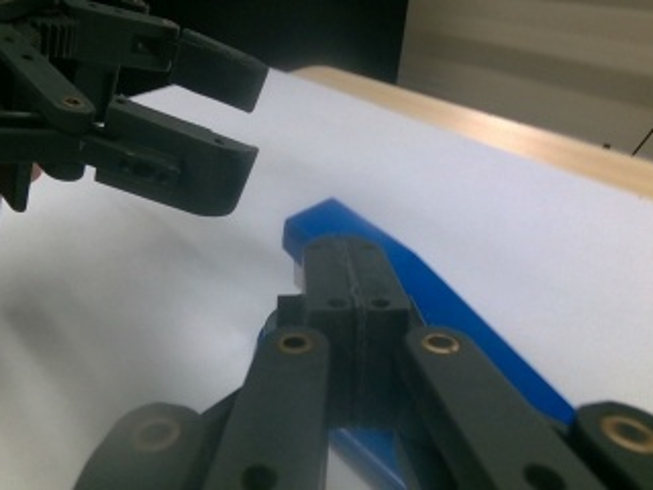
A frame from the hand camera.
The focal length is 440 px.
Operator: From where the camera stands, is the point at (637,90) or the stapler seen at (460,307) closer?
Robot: The stapler seen at (460,307)
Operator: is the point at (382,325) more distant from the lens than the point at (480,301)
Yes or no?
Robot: No
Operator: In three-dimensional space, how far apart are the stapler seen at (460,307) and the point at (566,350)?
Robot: 3.1 in
